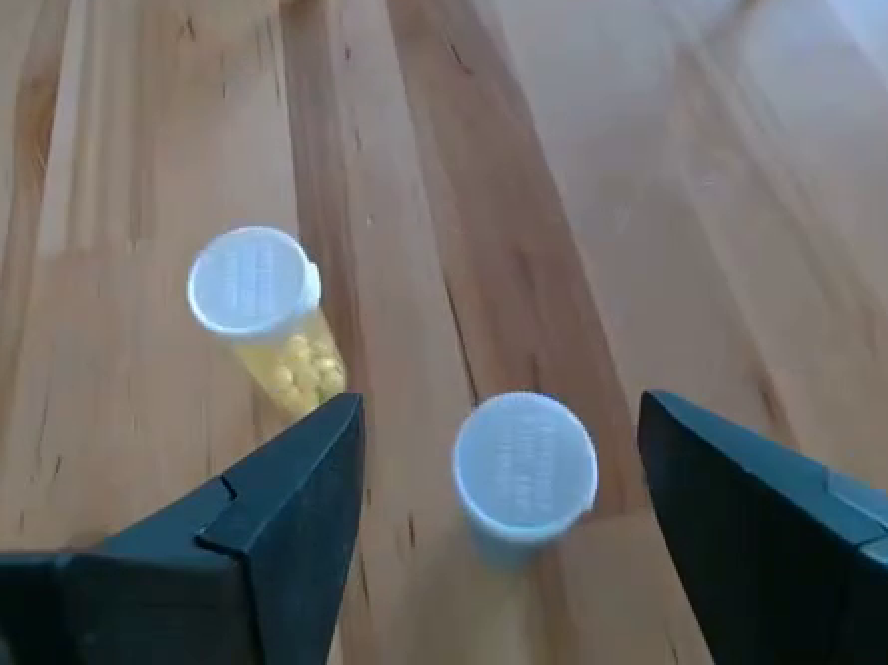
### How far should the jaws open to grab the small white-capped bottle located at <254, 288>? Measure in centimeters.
2.3 centimetres.

